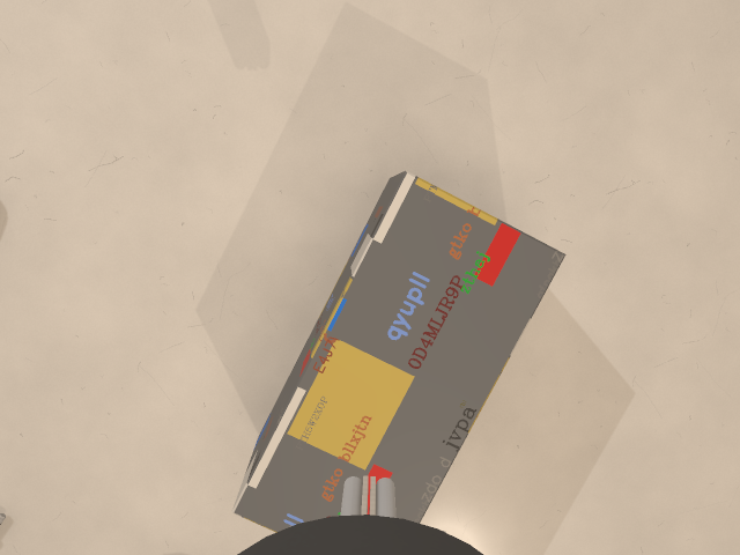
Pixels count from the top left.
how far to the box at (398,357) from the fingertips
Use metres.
about 0.073 m

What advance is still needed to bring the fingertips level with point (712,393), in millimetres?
about 162 mm

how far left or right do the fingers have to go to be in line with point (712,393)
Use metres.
right 0.186 m

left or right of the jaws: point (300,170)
left

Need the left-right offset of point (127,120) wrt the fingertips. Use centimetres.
left 12.2 cm

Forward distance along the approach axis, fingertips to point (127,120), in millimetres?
about 143 mm

